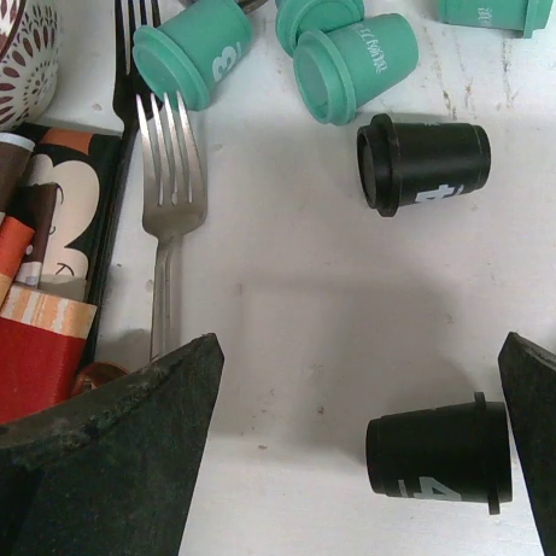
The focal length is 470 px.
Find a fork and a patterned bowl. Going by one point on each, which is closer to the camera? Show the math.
Fork: at (173, 177), depth ≈ 19.6 cm
Patterned bowl: at (1, 41), depth ≈ 15.6 cm
Compare the depths: 15.6 < 19.6
Closer to the camera: patterned bowl
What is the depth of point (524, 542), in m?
0.156
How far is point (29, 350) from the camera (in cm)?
16.6
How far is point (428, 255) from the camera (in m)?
0.181
